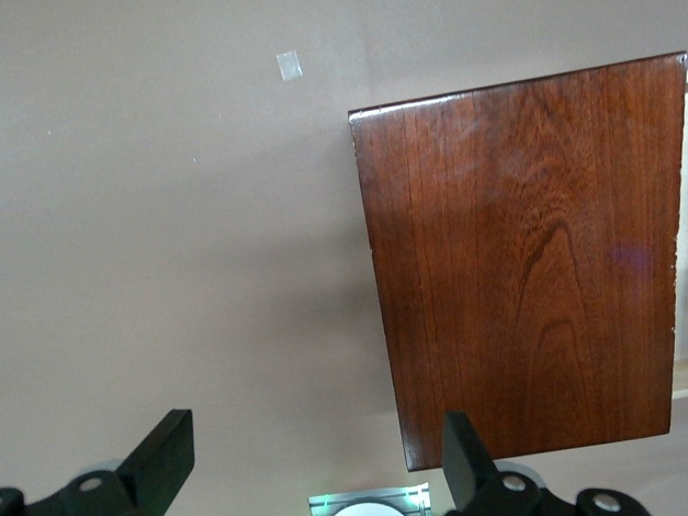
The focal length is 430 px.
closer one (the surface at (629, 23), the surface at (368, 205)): The surface at (368, 205)
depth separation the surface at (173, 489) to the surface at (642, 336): 9.4 inches
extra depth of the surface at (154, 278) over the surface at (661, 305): 8.6 inches
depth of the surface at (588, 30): 19.5 inches
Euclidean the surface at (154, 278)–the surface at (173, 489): 19.5 inches
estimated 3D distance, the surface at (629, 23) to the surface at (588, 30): 1.8 inches
